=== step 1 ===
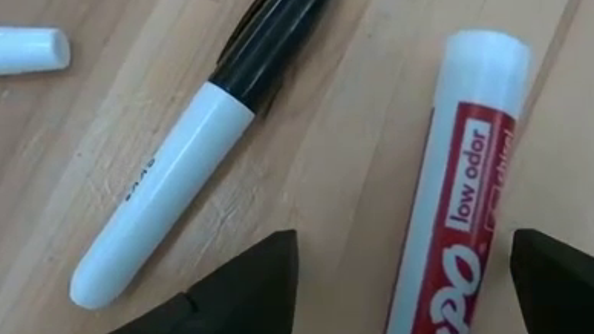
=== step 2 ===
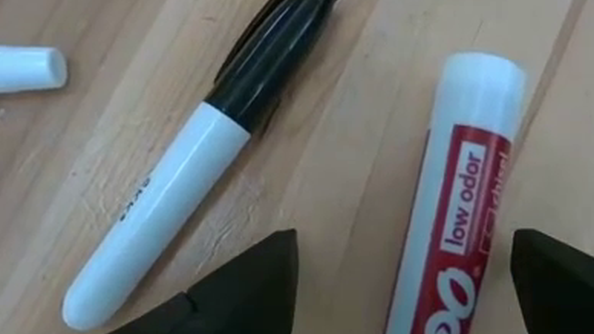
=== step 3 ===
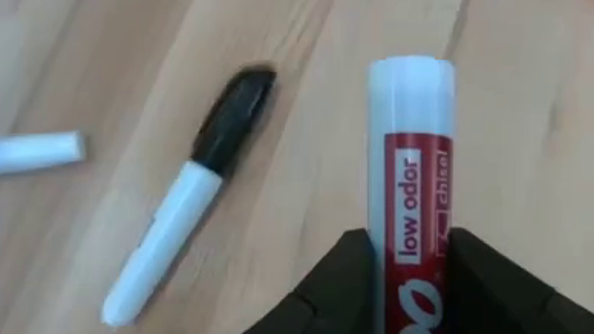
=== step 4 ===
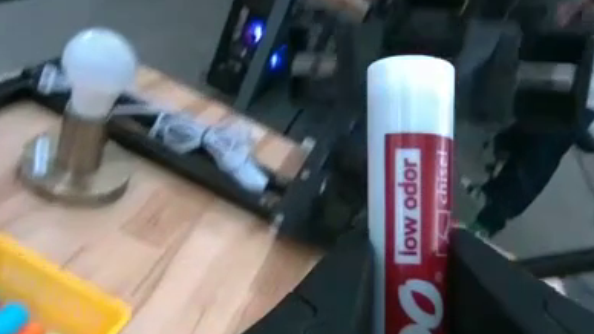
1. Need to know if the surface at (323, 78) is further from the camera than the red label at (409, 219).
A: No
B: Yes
B
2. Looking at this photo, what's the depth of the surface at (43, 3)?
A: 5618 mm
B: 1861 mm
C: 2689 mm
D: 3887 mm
C
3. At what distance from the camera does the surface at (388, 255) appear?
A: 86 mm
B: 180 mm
A
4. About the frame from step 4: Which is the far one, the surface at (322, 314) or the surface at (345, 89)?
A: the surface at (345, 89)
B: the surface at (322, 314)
A
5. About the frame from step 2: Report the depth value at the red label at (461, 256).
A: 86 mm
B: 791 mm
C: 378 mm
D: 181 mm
A
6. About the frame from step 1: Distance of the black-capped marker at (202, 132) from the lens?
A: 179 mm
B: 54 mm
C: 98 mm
C
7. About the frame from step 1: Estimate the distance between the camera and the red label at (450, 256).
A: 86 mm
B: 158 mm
A
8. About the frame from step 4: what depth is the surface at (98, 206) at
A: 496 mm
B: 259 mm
A
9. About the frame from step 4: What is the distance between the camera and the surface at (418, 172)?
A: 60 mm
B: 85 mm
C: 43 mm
B
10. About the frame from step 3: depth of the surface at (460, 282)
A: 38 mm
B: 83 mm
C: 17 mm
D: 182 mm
B
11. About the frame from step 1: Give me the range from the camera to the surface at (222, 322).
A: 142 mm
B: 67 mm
B
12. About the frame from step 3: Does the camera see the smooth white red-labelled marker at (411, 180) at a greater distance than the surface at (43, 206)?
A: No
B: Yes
A
